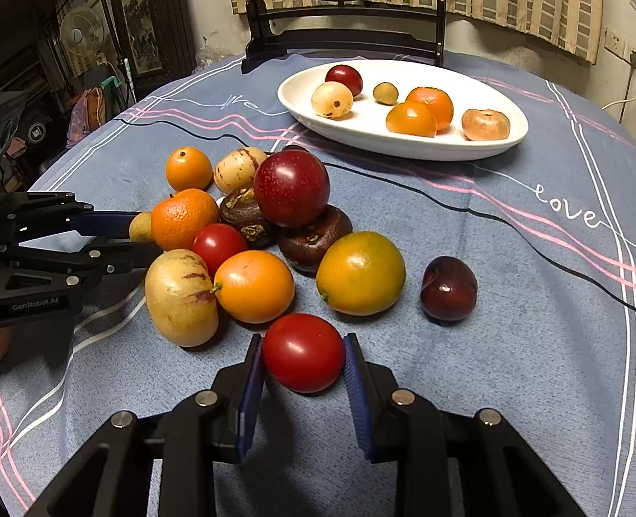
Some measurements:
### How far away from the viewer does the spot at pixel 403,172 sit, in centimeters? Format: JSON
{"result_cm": 20.8}

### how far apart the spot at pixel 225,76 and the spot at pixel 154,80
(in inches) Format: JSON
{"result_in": 53.0}

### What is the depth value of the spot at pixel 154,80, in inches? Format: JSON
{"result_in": 50.6}

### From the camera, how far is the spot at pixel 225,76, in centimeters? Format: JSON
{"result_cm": 44.5}

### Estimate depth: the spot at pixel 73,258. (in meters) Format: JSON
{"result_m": 0.113}

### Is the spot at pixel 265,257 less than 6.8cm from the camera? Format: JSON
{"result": false}

